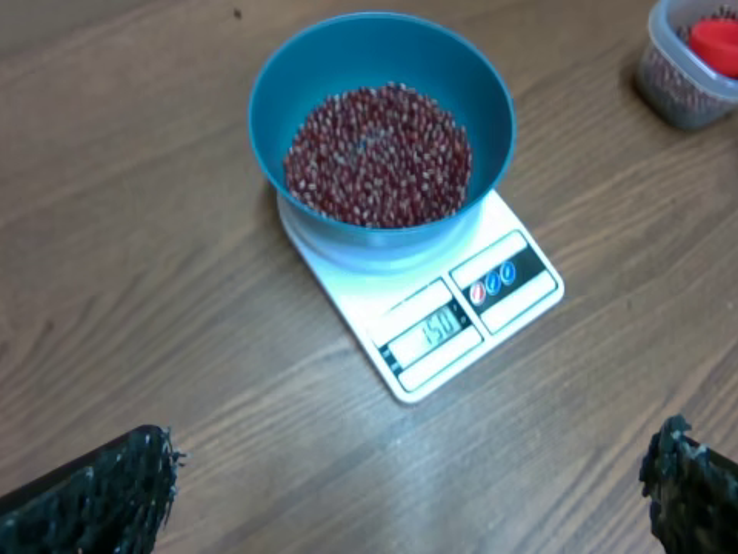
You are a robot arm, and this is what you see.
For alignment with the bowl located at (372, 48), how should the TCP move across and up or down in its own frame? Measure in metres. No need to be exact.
Left by 0.03 metres, up by 0.06 metres.
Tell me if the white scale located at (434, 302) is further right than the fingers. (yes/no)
Yes.
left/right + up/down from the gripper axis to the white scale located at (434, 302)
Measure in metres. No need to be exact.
Right by 0.01 metres, down by 0.10 metres.
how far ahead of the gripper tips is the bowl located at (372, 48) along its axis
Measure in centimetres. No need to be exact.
About 32 centimetres.
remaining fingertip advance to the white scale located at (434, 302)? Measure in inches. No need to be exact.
About 9 inches.
